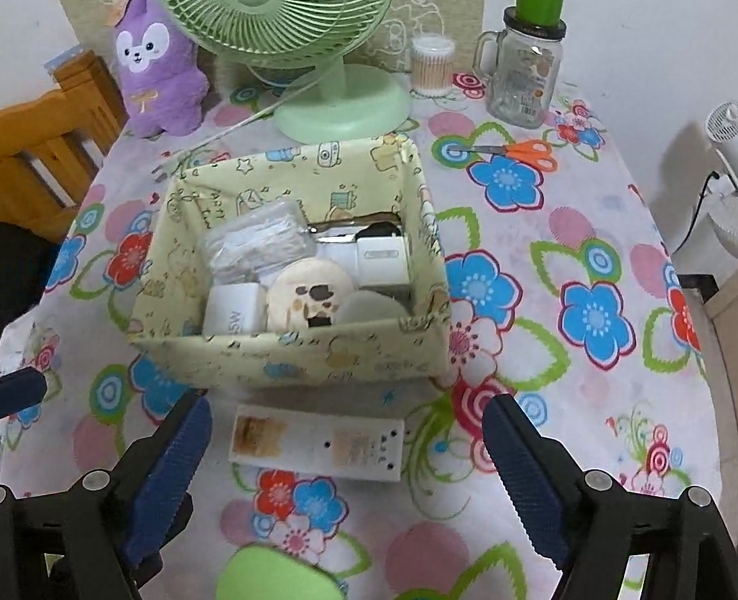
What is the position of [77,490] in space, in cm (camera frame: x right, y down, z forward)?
(-6.2, 4.2, 6.0)

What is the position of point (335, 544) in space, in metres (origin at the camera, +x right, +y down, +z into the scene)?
(-0.021, 0.171, 0.237)

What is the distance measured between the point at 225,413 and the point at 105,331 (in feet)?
0.533

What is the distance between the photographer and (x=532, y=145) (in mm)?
414

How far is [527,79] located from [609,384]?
328 mm

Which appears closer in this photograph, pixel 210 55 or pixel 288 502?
pixel 288 502

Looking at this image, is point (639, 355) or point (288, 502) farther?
point (639, 355)

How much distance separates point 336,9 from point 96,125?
0.481 meters

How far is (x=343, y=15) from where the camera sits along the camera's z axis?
0.846 feet

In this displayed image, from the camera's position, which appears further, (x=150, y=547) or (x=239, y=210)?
(x=239, y=210)

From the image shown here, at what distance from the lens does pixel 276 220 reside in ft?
0.995

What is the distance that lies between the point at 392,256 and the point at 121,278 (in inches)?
11.09

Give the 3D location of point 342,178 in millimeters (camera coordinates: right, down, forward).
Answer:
(-21, -95, 300)

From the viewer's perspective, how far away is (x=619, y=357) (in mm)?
288

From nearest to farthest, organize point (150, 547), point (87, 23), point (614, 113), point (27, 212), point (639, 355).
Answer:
point (150, 547) → point (639, 355) → point (87, 23) → point (614, 113) → point (27, 212)

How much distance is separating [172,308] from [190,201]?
96mm

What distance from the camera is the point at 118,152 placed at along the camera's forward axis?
465 mm

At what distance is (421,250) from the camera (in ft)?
0.829

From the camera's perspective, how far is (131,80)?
386 mm

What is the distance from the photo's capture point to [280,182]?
0.978 ft

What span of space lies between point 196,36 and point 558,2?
0.369 meters

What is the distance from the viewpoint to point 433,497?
0.822 feet

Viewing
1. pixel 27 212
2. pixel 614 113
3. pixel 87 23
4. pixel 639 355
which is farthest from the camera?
pixel 27 212
